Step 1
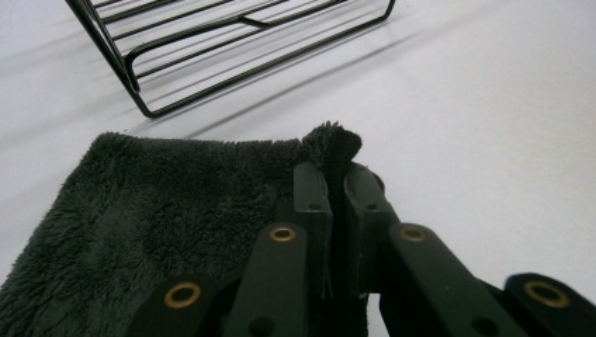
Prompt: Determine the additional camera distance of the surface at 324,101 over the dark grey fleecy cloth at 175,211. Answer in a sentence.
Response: It's 2.9 inches farther away.

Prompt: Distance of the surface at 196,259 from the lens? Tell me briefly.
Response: Approximately 4.6 inches.

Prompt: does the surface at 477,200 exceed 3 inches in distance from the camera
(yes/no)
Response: Yes.

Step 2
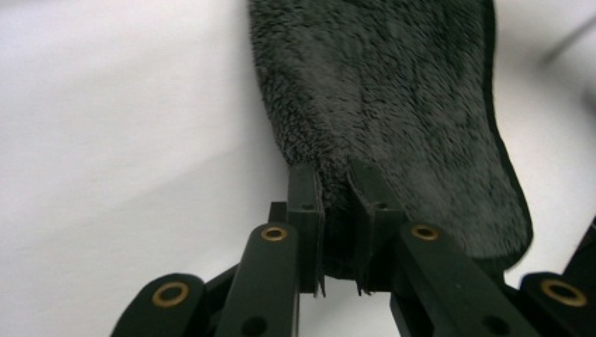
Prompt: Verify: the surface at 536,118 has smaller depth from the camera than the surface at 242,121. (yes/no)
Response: No.

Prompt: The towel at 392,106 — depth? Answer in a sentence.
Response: I'd say 5.7 inches.

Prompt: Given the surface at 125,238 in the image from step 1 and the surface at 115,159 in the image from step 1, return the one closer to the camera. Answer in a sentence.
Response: The surface at 125,238 in the image from step 1 is nearer.

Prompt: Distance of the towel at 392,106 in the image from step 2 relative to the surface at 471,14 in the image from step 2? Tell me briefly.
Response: Around 3.2 inches, point to point.

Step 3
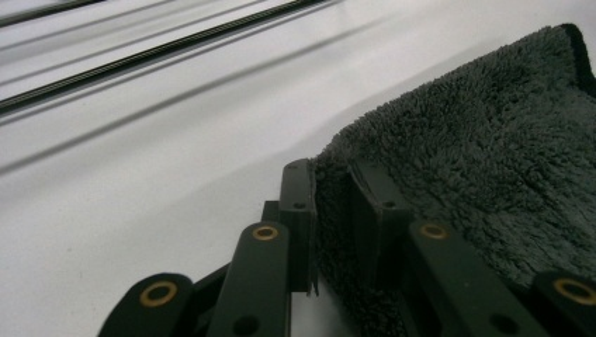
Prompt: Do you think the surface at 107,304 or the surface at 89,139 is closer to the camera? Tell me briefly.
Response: The surface at 107,304.

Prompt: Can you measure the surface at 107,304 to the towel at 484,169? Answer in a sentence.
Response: They're about 5.0 inches apart.

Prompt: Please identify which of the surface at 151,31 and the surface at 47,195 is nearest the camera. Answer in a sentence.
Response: The nearer one is the surface at 47,195.

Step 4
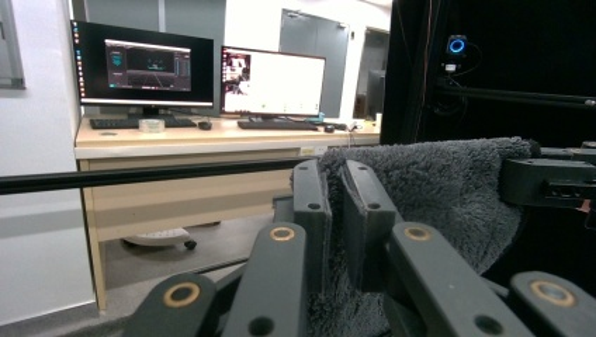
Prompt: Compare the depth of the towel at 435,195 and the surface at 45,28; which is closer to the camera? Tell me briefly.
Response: The towel at 435,195, it seems.

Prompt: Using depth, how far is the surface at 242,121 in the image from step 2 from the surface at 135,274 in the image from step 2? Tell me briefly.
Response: About 3.3 inches, straight-line.

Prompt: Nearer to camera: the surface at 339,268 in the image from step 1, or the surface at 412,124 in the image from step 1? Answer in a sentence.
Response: The closer one is the surface at 339,268 in the image from step 1.

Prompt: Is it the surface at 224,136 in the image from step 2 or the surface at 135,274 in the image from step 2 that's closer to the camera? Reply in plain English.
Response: Going with the surface at 135,274 in the image from step 2.

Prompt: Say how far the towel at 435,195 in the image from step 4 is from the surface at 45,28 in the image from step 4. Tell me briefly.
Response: Around 48.3 inches, point to point.

